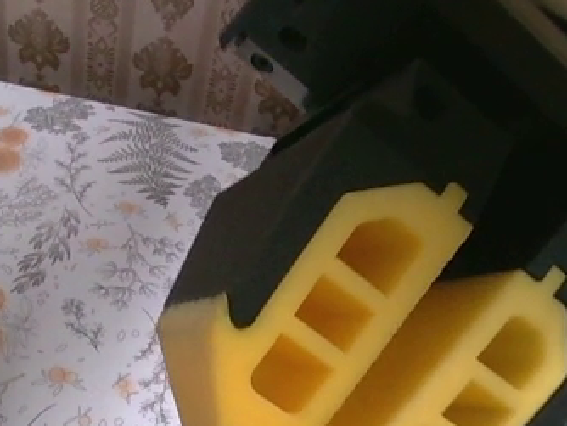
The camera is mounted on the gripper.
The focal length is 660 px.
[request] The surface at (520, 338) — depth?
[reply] 0.11 metres.
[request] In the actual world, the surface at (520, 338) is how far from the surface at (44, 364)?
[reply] 0.40 metres.
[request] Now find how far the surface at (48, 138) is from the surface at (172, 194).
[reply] 0.14 metres.
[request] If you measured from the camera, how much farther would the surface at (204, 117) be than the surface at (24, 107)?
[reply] 0.13 metres.
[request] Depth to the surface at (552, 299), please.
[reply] 0.11 metres.
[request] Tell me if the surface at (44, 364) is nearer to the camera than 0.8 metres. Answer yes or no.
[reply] Yes.
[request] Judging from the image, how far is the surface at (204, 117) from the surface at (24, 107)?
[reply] 0.21 metres.
